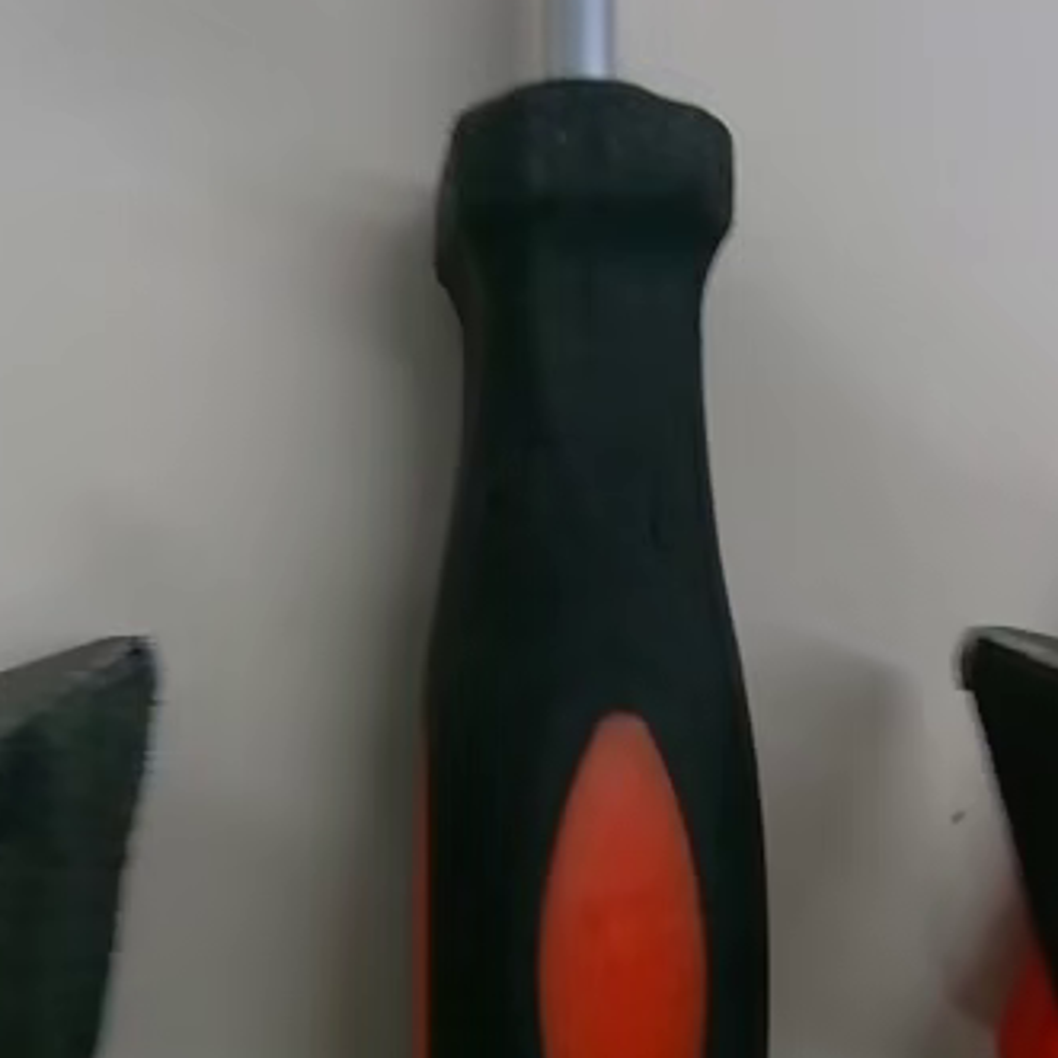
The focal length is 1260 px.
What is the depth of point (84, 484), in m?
0.10
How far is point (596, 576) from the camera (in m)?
0.09
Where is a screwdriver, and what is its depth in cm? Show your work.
Position in the image: (589, 842)
Edge pixels: (436, 620), (730, 620)
Apparent span = 730 - 436 = 294 px
Real span ≈ 2.2 cm
Distance = focal length · real span / apparent span = 1260 · 2.2 / 294 = 9.4 cm
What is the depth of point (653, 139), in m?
0.10
